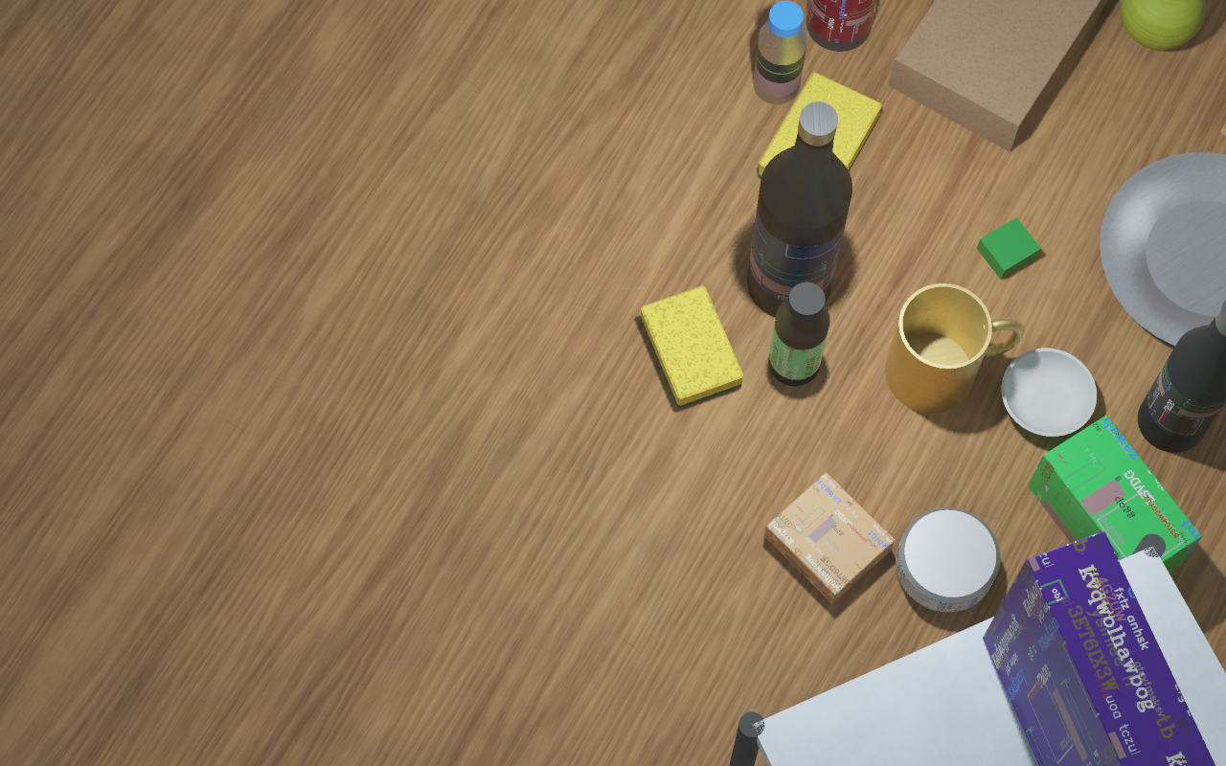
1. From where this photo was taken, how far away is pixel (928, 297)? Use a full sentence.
The camera is separated from pixel (928, 297) by 1.96 meters.
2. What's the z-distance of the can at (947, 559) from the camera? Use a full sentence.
The picture puts the can at (947, 559) at a depth of 1.92 meters.
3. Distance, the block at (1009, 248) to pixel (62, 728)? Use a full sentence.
The straight-line distance between the block at (1009, 248) and pixel (62, 728) is 0.92 meters.
